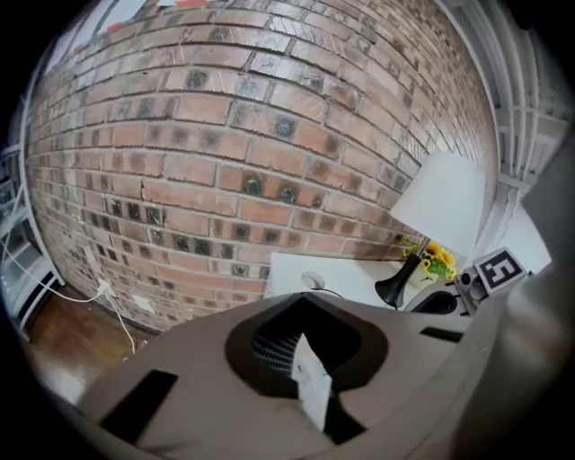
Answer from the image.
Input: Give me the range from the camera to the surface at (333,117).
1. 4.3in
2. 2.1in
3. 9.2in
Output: 3
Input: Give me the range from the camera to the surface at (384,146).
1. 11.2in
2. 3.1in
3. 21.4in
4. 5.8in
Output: 1
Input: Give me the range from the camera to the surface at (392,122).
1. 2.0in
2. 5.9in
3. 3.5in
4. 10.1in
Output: 4
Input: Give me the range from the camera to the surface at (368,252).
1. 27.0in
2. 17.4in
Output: 2
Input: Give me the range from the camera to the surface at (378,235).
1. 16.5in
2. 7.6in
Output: 1
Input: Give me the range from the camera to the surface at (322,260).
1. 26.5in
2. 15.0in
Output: 2
